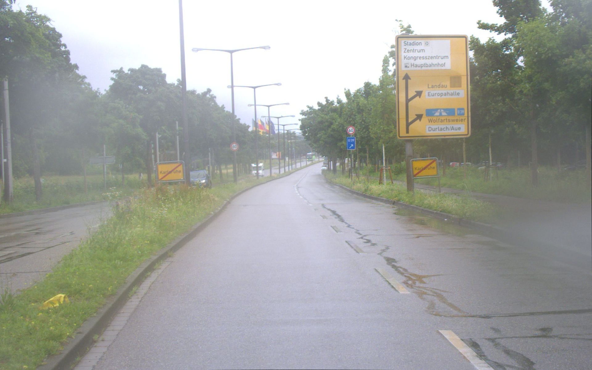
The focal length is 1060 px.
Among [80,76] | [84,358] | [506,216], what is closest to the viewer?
[84,358]

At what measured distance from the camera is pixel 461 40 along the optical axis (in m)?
43.6

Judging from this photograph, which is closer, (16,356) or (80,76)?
(16,356)

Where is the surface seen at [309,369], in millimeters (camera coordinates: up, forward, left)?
(-1392, 7876, -116)

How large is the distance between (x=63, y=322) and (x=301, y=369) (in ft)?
7.91

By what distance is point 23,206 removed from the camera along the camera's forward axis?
47609 millimetres

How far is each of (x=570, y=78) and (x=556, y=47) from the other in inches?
51.4

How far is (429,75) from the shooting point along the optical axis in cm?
4368

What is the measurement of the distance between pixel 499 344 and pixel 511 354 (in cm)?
46

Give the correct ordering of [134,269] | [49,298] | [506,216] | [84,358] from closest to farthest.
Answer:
[84,358] < [49,298] < [134,269] < [506,216]

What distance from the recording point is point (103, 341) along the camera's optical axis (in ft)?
29.8

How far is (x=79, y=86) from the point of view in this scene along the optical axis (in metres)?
55.6

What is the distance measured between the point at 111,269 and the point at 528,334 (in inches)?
234

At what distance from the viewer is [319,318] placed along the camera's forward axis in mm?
10632

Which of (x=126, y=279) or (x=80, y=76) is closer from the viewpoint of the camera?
(x=126, y=279)

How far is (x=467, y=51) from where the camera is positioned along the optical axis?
143 ft

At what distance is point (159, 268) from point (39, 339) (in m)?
6.66

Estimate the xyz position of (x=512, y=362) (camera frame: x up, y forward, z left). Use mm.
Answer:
(-1386, 8156, -1688)

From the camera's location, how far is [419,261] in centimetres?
3859

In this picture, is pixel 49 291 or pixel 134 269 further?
pixel 134 269

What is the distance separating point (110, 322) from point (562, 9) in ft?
95.6

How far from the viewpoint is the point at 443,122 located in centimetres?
4348

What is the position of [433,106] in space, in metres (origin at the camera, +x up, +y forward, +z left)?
(3.08, 43.57, -5.74)
